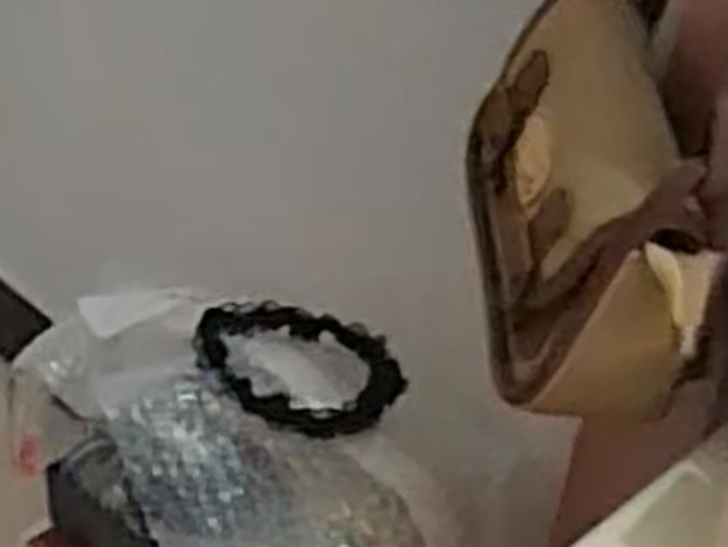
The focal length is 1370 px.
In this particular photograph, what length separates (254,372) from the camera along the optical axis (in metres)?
0.789

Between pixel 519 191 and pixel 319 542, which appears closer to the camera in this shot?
pixel 519 191

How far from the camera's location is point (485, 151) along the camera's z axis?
2.309 feet

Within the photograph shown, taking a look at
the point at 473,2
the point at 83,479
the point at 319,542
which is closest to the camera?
the point at 319,542

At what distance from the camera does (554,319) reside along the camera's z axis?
616mm

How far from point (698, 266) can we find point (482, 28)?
0.403m

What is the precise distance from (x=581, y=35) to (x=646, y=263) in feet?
0.452

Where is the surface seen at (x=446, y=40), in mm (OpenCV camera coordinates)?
(57, -162, 948)

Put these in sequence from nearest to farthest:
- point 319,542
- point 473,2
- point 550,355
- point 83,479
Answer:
point 550,355, point 319,542, point 83,479, point 473,2

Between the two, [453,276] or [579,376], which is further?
[453,276]

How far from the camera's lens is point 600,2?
66.0 cm

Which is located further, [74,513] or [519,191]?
[74,513]

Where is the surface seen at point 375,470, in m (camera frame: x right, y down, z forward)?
(0.006, 0.111, 0.775)

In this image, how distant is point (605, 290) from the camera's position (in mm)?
587

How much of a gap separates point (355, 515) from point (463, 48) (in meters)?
0.359

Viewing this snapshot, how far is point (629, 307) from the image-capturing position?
0.590 meters

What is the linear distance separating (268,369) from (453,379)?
0.354 meters

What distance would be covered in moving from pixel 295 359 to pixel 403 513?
0.116 m

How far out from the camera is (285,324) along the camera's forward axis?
2.704 ft

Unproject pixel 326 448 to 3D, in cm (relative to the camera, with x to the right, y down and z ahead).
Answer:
(-2.2, 9.9, 77.9)

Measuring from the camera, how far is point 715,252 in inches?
22.54

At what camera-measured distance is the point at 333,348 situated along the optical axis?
85.2 centimetres

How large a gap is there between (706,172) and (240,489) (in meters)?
0.332
